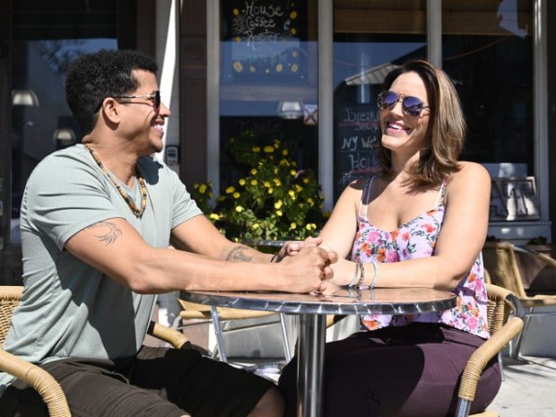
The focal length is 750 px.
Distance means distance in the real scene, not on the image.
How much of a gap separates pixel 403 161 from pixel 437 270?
592 millimetres

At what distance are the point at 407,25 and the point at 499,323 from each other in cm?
379

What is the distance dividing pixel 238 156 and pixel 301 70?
896 millimetres

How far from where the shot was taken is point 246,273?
203 cm

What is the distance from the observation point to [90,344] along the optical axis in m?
2.09

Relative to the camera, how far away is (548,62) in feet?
19.5

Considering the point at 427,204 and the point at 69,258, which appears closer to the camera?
the point at 69,258

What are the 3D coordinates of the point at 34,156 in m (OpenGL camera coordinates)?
(-1.81, 0.39, -5.60)

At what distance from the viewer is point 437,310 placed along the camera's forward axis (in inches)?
73.0

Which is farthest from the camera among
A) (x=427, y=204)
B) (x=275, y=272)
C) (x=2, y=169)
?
(x=2, y=169)

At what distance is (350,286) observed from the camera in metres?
2.27

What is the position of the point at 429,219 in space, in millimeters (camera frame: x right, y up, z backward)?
(496, -35, -2481)

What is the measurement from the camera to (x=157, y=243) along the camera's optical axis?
2321 mm

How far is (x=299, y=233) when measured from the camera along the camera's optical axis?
5.29m

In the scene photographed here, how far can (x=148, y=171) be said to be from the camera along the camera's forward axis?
2475 millimetres

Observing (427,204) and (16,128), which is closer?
(427,204)

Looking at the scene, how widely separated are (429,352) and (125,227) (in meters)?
0.95

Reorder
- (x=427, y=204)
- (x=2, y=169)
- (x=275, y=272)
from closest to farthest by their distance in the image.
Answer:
(x=275, y=272) → (x=427, y=204) → (x=2, y=169)

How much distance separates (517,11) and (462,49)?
1.85 ft

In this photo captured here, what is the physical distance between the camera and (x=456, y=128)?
2624 millimetres

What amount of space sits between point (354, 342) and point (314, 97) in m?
3.73

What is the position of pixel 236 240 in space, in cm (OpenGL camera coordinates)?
(-29, -22, -522)
